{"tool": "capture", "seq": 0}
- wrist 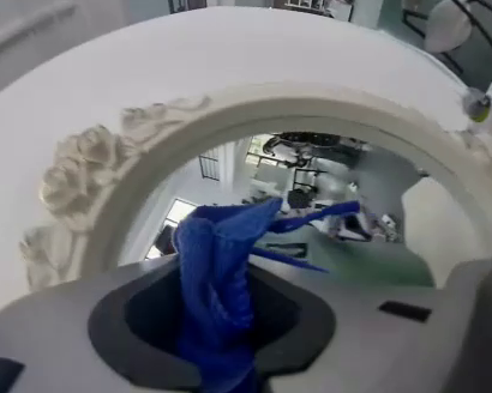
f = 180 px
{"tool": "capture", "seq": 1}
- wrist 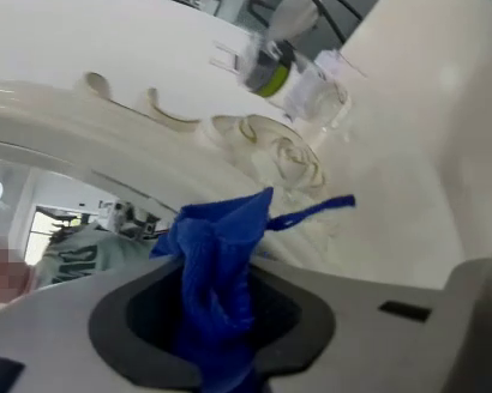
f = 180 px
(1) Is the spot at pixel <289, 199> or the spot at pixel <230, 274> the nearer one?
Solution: spot at pixel <230, 274>
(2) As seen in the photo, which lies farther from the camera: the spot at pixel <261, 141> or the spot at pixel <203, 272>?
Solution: spot at pixel <261, 141>
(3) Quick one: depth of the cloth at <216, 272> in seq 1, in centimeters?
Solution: 8.8
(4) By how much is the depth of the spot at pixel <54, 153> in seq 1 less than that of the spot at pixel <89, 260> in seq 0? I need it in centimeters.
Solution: 3.3
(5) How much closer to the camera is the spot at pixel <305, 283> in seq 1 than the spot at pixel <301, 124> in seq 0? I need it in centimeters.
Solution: 17.3
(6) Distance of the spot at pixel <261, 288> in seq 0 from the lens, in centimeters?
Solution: 8.7
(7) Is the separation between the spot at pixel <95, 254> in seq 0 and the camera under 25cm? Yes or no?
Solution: yes
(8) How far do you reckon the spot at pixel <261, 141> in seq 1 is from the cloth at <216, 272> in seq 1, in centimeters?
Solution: 14.9
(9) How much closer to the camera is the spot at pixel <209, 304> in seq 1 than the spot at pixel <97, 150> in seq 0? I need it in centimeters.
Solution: 4.2
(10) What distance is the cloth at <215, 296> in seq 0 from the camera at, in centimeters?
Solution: 8.6
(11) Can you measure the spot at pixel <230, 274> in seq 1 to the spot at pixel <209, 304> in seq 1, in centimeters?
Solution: 1.8
